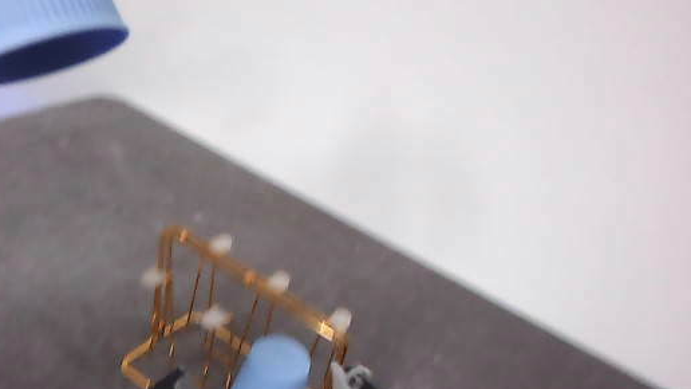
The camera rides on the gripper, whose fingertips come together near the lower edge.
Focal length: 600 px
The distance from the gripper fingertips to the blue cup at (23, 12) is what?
Roughly 19.5 cm.

